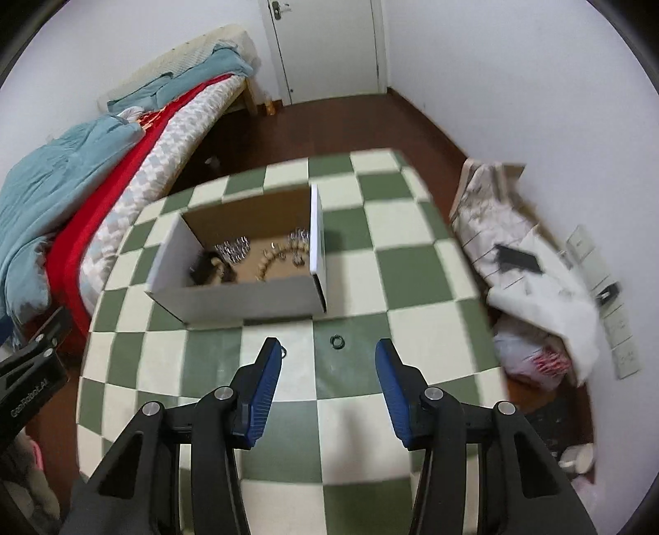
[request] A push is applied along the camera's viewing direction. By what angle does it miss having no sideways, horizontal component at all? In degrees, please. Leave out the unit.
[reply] 36
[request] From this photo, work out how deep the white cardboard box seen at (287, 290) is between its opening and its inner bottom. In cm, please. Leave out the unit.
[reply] 6.9
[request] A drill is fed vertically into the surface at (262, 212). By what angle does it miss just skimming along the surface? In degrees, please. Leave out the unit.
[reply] 4
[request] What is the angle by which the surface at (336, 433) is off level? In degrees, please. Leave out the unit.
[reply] 0
